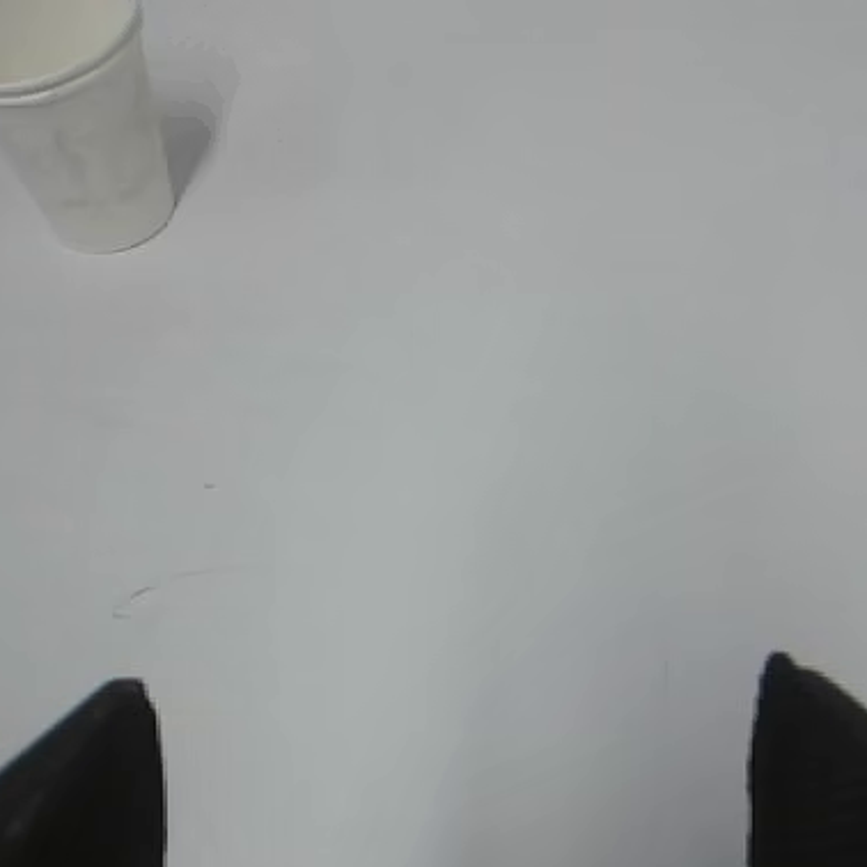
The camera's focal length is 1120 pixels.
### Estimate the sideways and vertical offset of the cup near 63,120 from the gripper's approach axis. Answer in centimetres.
13.6 centimetres left, 3.1 centimetres up

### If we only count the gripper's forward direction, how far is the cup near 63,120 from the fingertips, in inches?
13.3 inches

